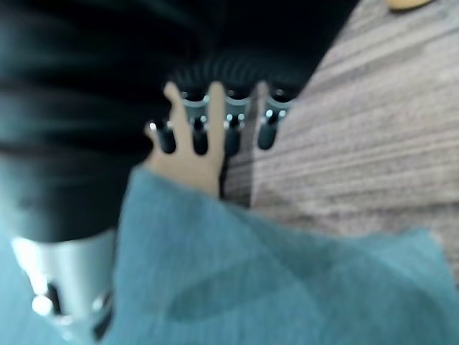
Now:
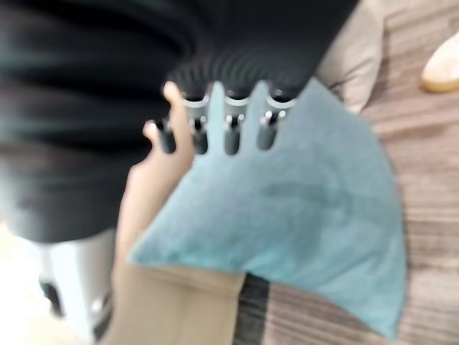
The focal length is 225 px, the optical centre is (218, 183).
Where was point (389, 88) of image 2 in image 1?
[352, 24]
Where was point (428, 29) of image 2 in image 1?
out of view
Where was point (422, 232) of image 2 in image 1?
[422, 166]
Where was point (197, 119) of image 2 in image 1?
on the gripper
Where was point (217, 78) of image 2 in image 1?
on the gripper
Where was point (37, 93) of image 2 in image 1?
on the gripper
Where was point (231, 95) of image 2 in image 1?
on the gripper
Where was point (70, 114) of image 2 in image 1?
on the gripper
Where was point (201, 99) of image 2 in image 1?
on the gripper
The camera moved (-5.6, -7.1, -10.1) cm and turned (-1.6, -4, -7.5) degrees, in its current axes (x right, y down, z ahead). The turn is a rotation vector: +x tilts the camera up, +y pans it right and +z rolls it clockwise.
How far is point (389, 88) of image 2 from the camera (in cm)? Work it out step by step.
Same point in image 1: (352, 24)
Lens distortion: small
Corrected for the turn = (352, 24) rotated by (1.6, 4, 7.5) degrees = (399, 28)
Disparity in y = 28 - 88 = -60 px
Pixels from centre = 28 - 183 = -155 px
Depth = (focal length * move down - pixels from centre * move ahead) / disparity = (225 * (-7.1) - (-155) * (-10.1)) / (-60) = (-1597.5 - 1565.5) / (-60) = -3163 / (-60) = 52.7 cm
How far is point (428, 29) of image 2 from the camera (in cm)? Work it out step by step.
Same point in image 1: out of view, so can't triangulate
Estimated depth ~ 54.3 cm
